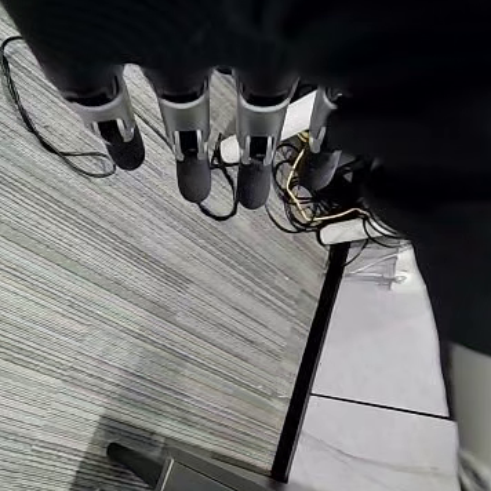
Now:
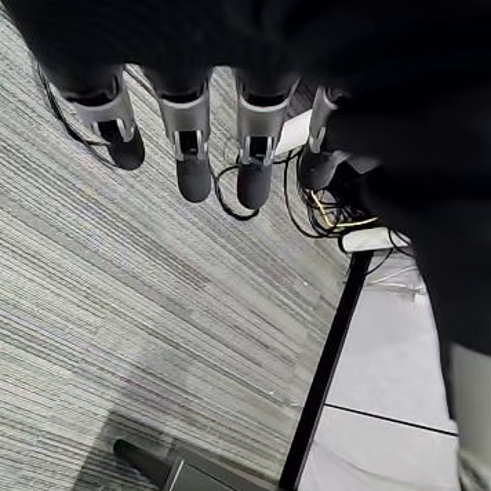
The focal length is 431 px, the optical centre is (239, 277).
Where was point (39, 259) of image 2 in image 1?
[21, 272]
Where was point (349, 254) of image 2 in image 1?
[327, 247]
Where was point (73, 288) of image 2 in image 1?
[57, 299]
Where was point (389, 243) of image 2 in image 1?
[364, 234]
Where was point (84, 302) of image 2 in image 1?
[69, 311]
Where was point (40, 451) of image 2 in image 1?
[35, 459]
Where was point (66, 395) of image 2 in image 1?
[57, 403]
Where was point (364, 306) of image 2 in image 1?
[344, 297]
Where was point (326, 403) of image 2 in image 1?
[312, 393]
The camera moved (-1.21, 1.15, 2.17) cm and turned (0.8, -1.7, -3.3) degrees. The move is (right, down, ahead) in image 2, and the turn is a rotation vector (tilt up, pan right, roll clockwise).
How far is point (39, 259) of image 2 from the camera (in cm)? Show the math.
Same point in image 1: (21, 272)
Lens distortion: small
Without the rotation = (21, 272) rotated by (-0.8, 1.7, 3.3) degrees = (37, 266)
Parallax in y = 266 - 259 = 7 px, too small to triangulate
Depth: about 67.9 cm
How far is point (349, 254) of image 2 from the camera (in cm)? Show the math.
Same point in image 1: (327, 247)
Lens distortion: small
Without the rotation = (327, 247) rotated by (-0.8, 1.7, 3.3) degrees = (342, 258)
Parallax in x = 342 - 349 = -7 px, too small to triangulate
Depth: about 114.2 cm
